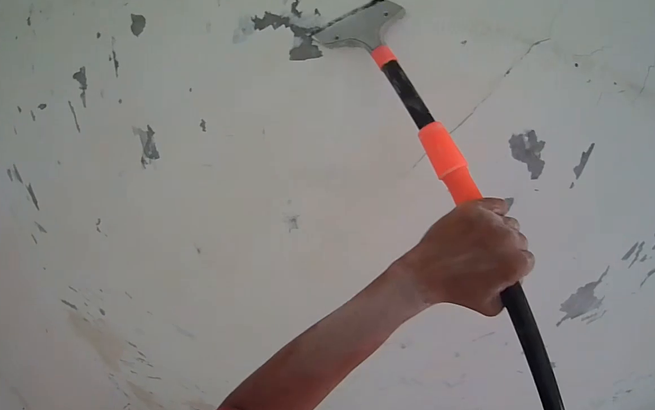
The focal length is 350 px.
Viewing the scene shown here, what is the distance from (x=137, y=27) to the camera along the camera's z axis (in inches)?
15.40

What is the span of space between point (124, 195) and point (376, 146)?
0.47 metres

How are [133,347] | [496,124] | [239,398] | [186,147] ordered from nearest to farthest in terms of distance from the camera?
[239,398] < [496,124] < [186,147] < [133,347]

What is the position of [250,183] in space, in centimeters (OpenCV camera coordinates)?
(-11.4, -3.1, 50.6)

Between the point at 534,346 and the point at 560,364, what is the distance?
571 mm

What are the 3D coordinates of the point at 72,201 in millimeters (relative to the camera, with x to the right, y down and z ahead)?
(-561, -12, 609)

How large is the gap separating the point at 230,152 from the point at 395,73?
26.8 centimetres

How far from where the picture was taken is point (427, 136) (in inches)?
12.14

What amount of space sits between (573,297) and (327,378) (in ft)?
1.66

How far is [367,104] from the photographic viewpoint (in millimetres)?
403

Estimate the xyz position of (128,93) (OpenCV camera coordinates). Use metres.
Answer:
(-0.311, -0.174, 0.456)

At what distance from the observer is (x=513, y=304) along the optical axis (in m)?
0.27

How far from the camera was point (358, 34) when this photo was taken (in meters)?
0.34

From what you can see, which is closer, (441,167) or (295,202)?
(441,167)

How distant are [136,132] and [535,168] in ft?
1.97

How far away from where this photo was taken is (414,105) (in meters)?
0.31

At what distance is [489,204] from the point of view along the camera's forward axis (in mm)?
271

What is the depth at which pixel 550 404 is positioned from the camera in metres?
0.24

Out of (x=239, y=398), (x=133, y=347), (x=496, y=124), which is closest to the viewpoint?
(x=239, y=398)

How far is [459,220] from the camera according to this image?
271 millimetres

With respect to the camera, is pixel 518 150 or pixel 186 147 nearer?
pixel 518 150

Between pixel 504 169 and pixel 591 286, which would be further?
pixel 591 286

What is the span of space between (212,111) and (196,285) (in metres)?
0.37
